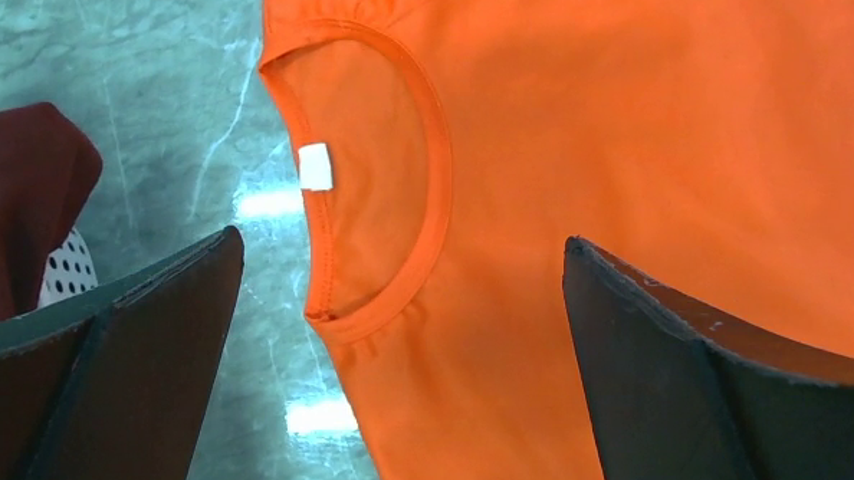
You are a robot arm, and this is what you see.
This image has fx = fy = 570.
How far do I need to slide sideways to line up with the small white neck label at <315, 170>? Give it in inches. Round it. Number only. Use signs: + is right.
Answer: -2
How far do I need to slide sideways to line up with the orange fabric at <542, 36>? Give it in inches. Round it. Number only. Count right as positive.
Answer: 3
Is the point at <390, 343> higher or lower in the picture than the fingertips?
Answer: lower
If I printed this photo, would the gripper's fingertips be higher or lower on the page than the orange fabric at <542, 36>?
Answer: lower
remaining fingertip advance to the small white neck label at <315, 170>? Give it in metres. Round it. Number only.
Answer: 0.12
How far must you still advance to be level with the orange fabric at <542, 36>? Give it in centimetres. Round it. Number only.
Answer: 19
